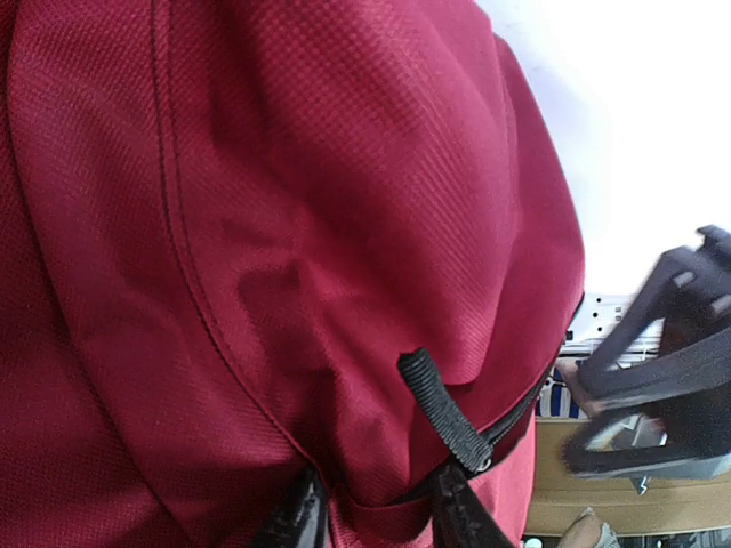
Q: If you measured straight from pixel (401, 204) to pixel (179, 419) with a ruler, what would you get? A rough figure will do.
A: 0.06 meters.
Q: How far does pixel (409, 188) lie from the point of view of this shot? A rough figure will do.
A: 0.08 meters.
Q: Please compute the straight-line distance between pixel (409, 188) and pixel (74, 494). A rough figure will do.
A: 0.10 meters.
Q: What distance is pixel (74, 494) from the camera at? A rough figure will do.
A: 0.05 meters.
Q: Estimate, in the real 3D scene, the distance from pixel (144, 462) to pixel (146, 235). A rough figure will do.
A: 0.05 meters.
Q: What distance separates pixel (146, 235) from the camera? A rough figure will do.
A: 0.07 meters.
